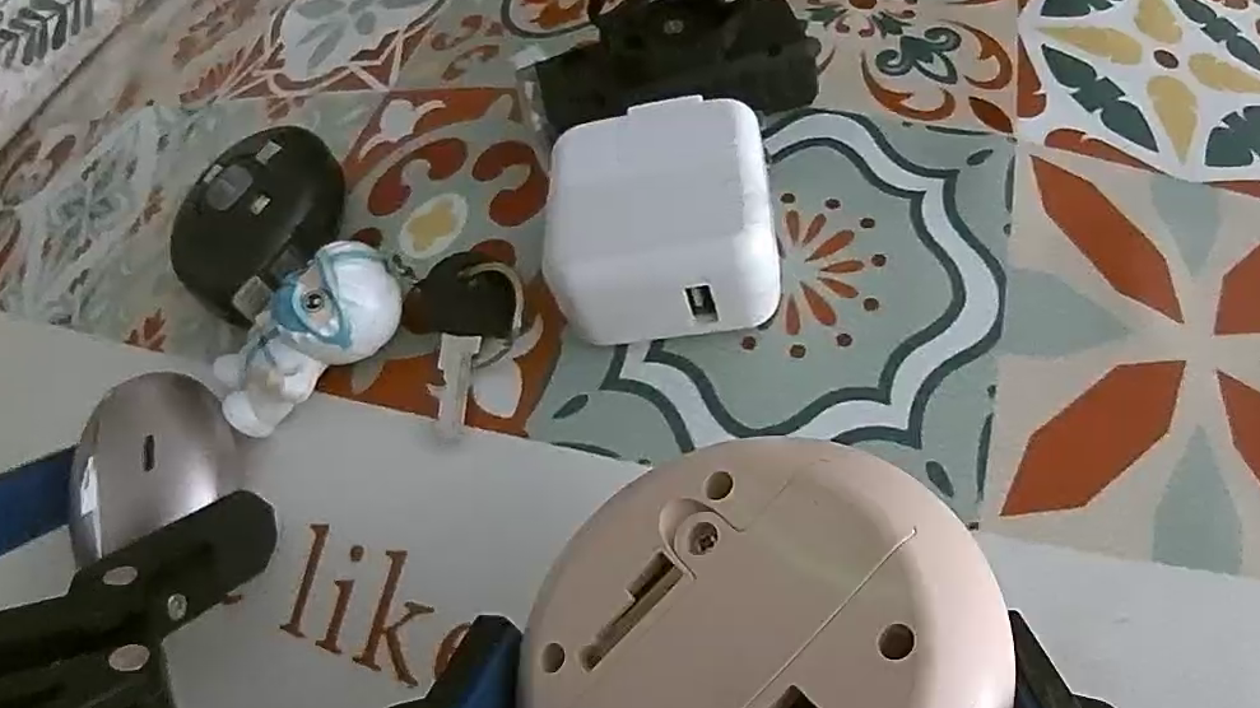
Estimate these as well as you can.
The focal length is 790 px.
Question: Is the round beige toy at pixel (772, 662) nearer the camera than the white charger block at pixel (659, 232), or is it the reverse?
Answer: round beige toy

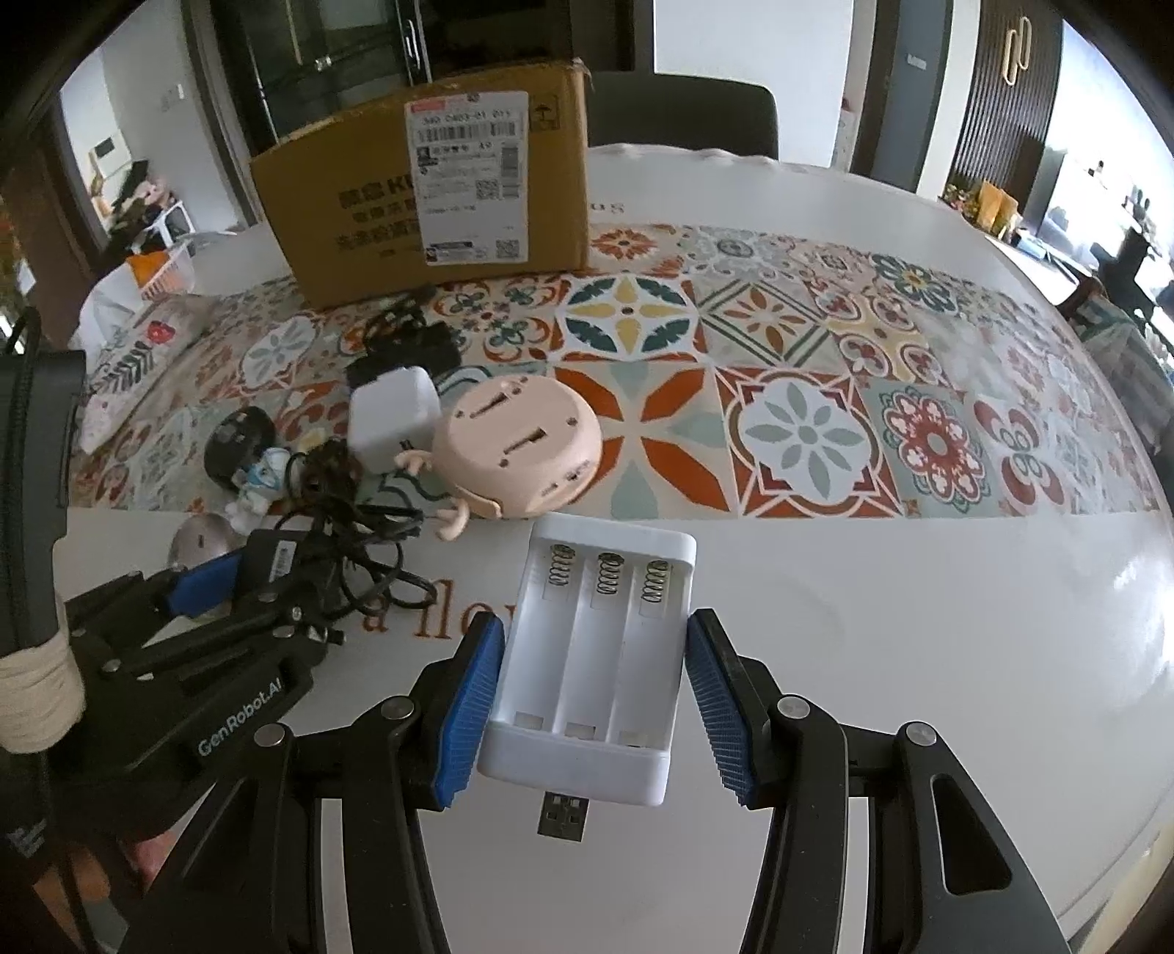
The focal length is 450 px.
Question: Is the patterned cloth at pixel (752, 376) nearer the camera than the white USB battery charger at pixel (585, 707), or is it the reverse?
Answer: white USB battery charger

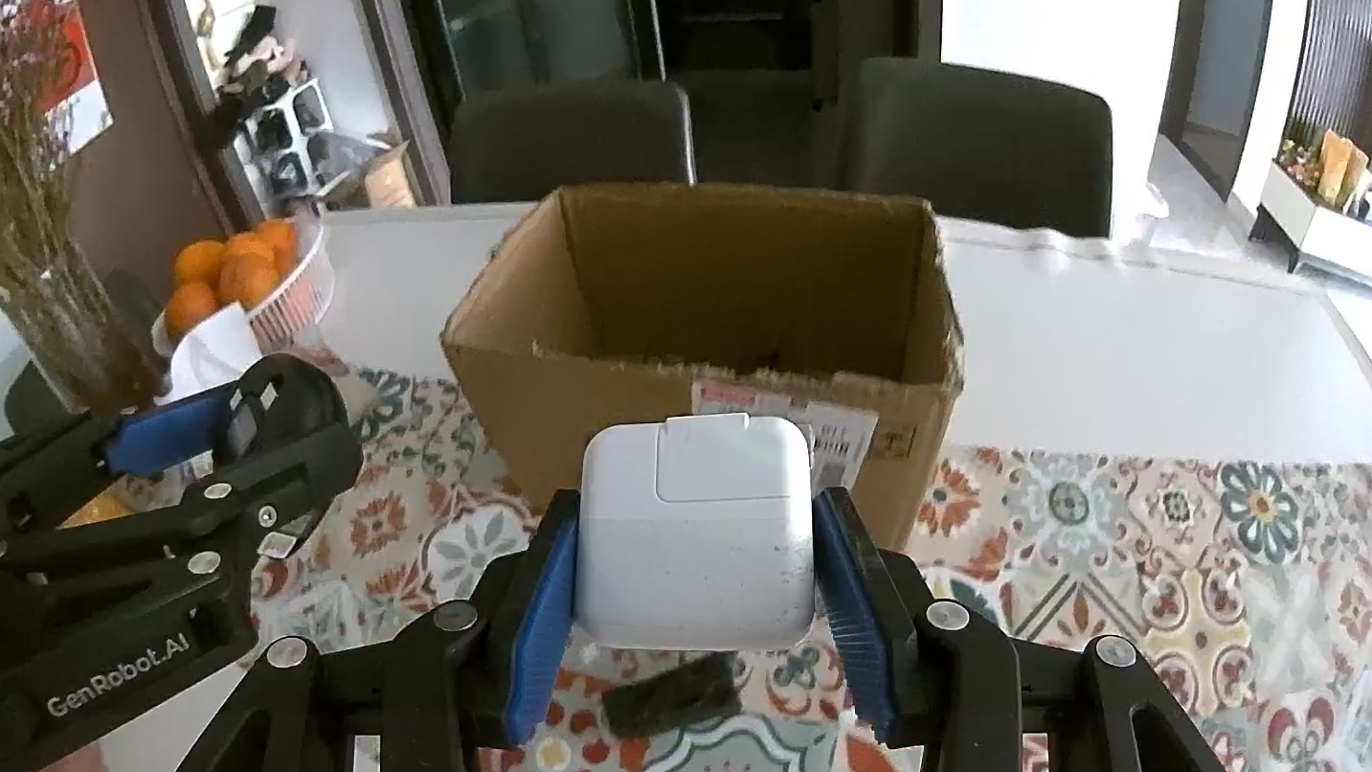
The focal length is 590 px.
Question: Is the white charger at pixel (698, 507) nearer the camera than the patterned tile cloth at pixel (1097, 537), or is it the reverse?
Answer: white charger

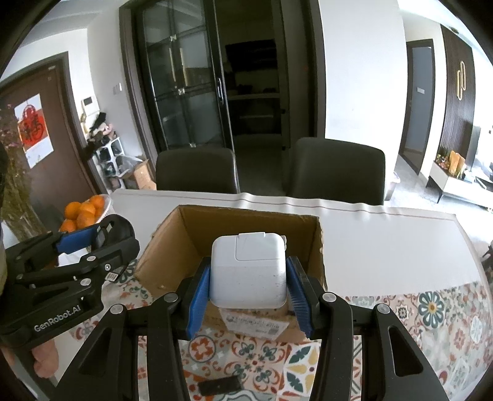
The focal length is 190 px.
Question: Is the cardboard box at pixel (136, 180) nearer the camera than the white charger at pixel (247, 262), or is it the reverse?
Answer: white charger

